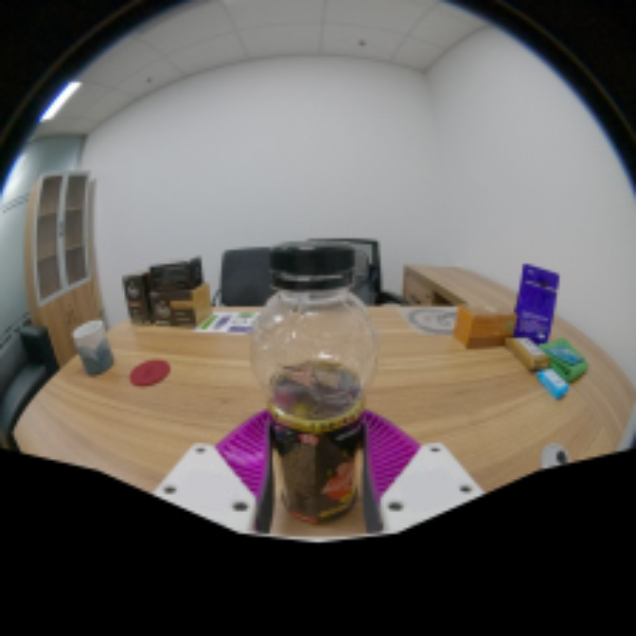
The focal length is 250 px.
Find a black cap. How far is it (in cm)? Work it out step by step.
Position in the image: (308, 265)
Edges: (312, 242), (312, 288)
Apparent size = 288 - 242 = 46 px
Physical size ≈ 1.8 cm
Distance = focal length * physical size / apparent size = 250 * 1.8 / 46 = 9.8 cm
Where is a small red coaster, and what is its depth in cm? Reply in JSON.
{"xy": [151, 373], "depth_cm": 37.8}
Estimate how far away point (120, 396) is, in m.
0.30
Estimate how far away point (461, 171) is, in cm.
126.3
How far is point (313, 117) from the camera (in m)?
1.36
